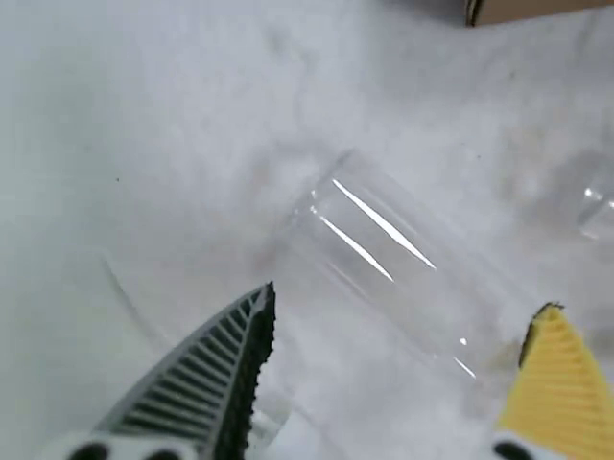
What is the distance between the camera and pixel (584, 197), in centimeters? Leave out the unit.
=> 15.8
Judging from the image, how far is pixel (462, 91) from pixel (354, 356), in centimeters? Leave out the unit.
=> 11.2
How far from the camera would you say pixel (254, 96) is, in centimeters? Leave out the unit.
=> 18.2
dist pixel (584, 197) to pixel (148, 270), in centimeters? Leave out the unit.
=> 17.9
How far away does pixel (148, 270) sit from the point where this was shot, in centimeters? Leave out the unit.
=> 19.6
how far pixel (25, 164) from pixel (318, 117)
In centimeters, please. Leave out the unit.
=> 14.2
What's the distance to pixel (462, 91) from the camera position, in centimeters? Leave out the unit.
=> 16.5
